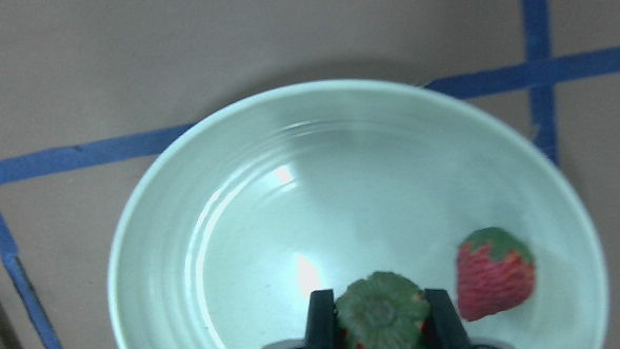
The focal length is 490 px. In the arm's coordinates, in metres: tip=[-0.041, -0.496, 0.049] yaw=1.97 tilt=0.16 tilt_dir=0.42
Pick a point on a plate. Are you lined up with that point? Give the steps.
Plate: pixel (312, 186)
Where the gripper would land: (380, 320)
Gap right in the picture ≈ -0.025 m
Gap up in the picture ≈ 0.028 m
Picture right, in the arm's axes = (cos(yaw), sin(yaw)) = (cos(1.97), sin(1.97)) = (-0.389, 0.921)
Picture up, in the arm's axes = (-sin(yaw), cos(yaw)) = (-0.921, -0.389)
Move = gap right * picture right + gap up * picture up = -0.025 * (-0.389, 0.921) + 0.028 * (-0.921, -0.389) = (-0.016, -0.034) m
New position = tip + move = (-0.041, -0.496) + (-0.016, -0.034) = (-0.057, -0.530) m
Length of the move = sqrt((-0.016)^2 + (-0.034)^2) = 0.038 m
Lined up (within 0.02 m)? 0.038 >= 0.02, so no
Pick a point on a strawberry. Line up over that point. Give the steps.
Strawberry: pixel (495, 263)
Where the gripper would land: (380, 320)
Gap right in the picture ≈ 0.045 m
Gap up in the picture ≈ 0.004 m
Picture right, in the arm's axes = (cos(yaw), sin(yaw)) = (cos(1.97), sin(1.97)) = (-0.389, 0.921)
Picture up, in the arm's axes = (-sin(yaw), cos(yaw)) = (-0.921, -0.389)
Move = gap right * picture right + gap up * picture up = 0.045 * (-0.389, 0.921) + 0.004 * (-0.921, -0.389) = (-0.021, 0.040) m
New position = tip + move = (-0.041, -0.496) + (-0.021, 0.040) = (-0.062, -0.456) m
Length of the move = sqrt((-0.021)^2 + 0.040^2) = 0.045 m
Already lined up (within 0.02 m)? 0.045 >= 0.02, so no
